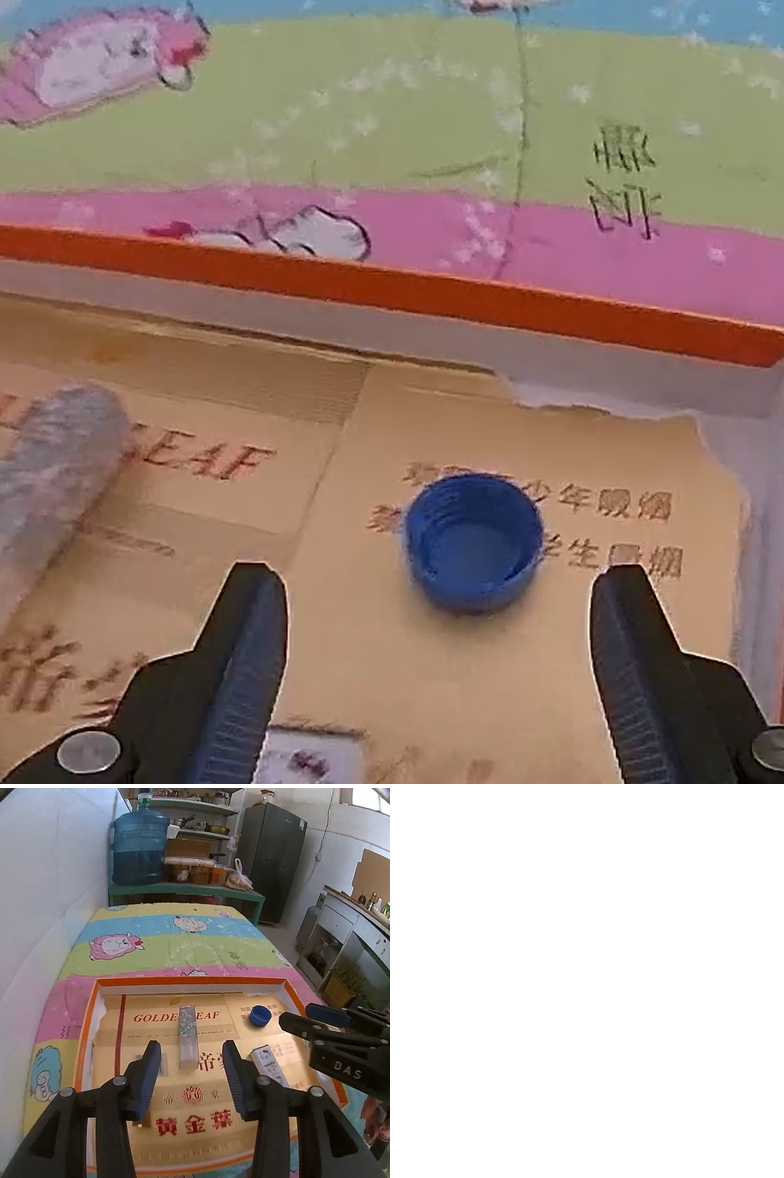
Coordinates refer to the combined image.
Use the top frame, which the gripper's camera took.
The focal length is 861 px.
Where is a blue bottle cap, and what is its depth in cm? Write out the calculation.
Position in the image: (473, 538)
Edge pixels: (472, 471), (472, 616)
Size in the image = 616 - 471 = 145 px
True size: about 3.2 cm
Depth = focal length * true size / size in the image = 861 * 3.2 / 145 = 19.0 cm
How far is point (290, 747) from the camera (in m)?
0.153
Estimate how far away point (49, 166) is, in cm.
31.1
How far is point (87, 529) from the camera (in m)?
0.200
